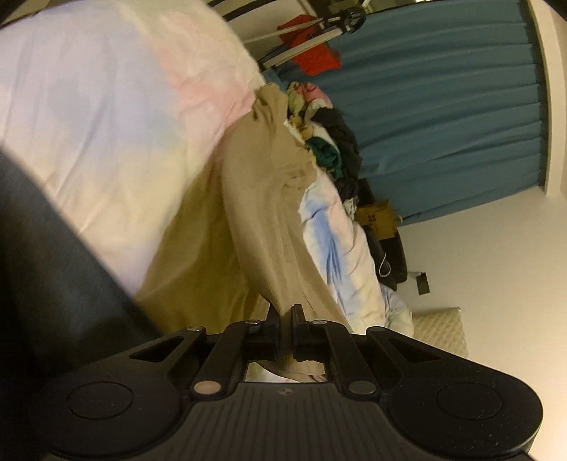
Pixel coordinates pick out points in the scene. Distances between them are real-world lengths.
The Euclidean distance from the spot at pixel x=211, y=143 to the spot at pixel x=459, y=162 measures 206.6 centimeters.
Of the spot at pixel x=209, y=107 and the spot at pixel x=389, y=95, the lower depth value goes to the spot at pixel x=209, y=107.
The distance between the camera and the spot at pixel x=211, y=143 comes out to 38.7 centimeters.
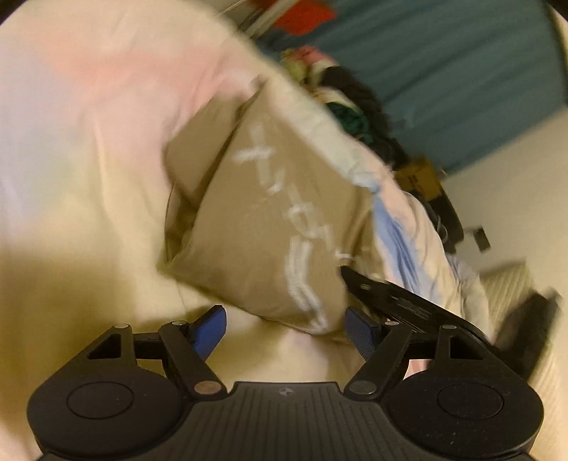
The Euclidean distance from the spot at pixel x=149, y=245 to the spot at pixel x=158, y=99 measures 14.1 centimeters.
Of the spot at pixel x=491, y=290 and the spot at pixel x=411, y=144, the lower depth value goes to the spot at pixel x=491, y=290.
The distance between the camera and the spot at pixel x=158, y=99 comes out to 18.8 centimeters.
